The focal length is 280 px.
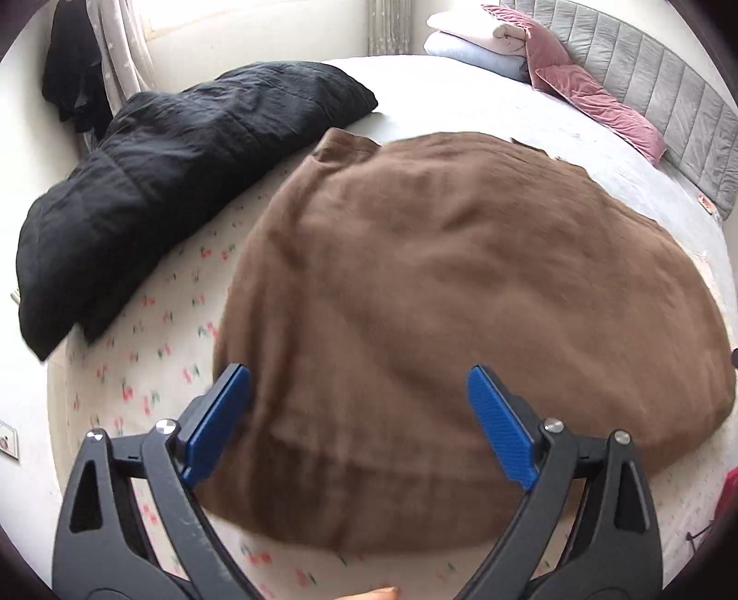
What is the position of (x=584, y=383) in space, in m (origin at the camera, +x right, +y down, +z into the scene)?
(0.142, 0.058, 0.130)

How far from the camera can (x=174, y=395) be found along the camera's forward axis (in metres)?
0.160

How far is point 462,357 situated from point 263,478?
12.2 centimetres

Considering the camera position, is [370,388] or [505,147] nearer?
[370,388]

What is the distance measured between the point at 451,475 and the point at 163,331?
22.6 centimetres

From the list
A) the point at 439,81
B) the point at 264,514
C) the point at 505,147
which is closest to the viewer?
the point at 264,514

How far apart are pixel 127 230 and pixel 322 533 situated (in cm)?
25.1

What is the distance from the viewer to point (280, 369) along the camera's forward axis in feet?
0.448

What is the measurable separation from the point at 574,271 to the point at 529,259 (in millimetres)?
44

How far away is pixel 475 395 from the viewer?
0.335ft

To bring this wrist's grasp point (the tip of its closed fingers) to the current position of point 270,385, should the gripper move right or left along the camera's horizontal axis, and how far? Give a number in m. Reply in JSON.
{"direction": "left", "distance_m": 0.044}

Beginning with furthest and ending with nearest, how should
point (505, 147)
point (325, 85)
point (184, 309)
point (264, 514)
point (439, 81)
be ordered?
1. point (439, 81)
2. point (325, 85)
3. point (505, 147)
4. point (184, 309)
5. point (264, 514)

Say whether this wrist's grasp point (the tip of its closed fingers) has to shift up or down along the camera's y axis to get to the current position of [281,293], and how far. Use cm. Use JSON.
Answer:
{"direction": "up", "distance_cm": 3.4}

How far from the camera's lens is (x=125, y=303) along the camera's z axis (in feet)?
0.640

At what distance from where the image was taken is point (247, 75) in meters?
0.360

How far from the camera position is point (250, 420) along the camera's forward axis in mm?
120

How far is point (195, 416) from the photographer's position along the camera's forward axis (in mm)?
74

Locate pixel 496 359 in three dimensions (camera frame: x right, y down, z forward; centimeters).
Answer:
(7.9, 3.9, 14.7)

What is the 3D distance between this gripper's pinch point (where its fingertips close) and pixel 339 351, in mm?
21

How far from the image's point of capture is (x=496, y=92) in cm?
67.6

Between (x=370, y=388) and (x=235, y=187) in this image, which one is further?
(x=235, y=187)

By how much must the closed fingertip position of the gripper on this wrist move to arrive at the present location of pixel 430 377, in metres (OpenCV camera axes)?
(0.039, 0.011, 0.013)

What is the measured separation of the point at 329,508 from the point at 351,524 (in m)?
0.013

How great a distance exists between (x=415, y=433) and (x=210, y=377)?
0.139 meters

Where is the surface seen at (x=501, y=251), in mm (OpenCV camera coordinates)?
(105, -30, 189)

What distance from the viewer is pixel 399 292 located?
17.7 centimetres
